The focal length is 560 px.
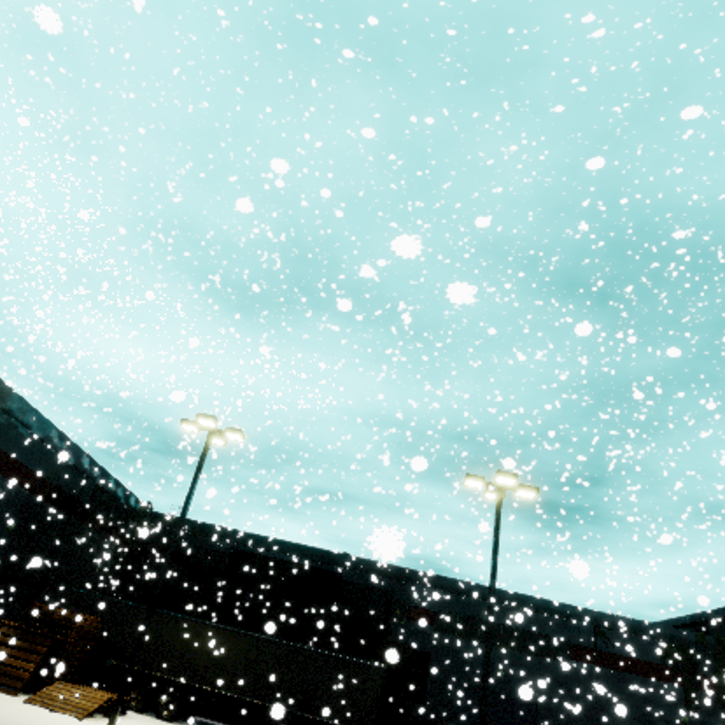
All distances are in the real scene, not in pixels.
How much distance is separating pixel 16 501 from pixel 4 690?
12236 millimetres

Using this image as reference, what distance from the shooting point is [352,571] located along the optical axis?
41083 mm

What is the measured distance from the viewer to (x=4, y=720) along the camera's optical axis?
13.0 metres

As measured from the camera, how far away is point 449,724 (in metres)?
36.5

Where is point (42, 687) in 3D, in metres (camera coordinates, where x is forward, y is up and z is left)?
(17.57, -10.80, 10.64)

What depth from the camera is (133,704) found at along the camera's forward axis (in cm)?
2030

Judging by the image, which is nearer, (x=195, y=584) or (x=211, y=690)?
(x=211, y=690)

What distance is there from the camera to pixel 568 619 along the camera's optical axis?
1565 inches

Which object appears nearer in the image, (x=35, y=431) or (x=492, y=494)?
(x=492, y=494)

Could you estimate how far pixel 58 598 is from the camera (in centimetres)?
3177

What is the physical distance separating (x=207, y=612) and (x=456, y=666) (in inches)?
722

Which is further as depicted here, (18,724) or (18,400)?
(18,400)

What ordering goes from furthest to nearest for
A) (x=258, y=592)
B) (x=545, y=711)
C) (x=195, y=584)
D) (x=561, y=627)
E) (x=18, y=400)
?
1. (x=561, y=627)
2. (x=545, y=711)
3. (x=195, y=584)
4. (x=258, y=592)
5. (x=18, y=400)

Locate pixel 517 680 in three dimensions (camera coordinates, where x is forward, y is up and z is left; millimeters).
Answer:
(37943, -21184, -9997)

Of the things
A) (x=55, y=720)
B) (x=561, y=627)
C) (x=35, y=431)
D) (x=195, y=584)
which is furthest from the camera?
(x=561, y=627)

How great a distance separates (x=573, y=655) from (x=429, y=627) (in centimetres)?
955

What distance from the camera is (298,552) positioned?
136 feet

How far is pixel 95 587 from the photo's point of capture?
36.0 meters

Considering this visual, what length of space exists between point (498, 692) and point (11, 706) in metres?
31.6

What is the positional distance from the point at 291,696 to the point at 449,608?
1880cm

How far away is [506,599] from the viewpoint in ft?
132

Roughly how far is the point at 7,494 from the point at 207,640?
12026mm

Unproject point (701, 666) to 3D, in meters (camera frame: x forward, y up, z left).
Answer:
(38.79, -20.14, -22.00)
